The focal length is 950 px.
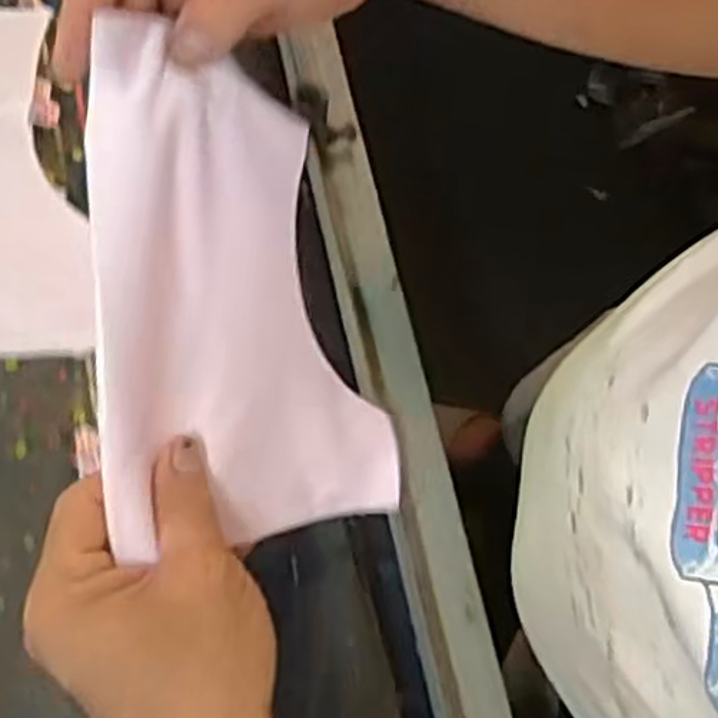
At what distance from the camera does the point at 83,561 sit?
1.234 feet

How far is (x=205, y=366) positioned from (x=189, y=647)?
12.2cm

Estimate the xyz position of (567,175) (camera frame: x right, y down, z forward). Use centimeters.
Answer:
(26.4, -23.3, 118.0)

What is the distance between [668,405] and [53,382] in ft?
1.115

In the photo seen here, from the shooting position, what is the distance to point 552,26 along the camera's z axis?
447mm

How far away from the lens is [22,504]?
0.525 metres

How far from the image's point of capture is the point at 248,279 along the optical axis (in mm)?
440

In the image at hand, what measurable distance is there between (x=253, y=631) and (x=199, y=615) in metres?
0.023

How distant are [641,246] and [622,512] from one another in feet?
2.869

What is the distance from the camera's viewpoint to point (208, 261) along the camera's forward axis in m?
0.422

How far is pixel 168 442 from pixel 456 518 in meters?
0.200

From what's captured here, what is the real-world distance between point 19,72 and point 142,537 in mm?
351

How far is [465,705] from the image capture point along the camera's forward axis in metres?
0.508

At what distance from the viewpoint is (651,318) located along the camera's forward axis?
0.427 metres

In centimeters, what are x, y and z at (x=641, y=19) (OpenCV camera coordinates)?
(13.2, -15.9, 43.2)

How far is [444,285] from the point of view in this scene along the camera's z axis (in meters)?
1.243

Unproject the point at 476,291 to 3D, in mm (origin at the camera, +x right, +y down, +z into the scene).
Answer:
(157, -91, 1249)

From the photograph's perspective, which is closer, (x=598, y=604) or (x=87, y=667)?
(x=87, y=667)

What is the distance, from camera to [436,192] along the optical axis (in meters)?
1.202
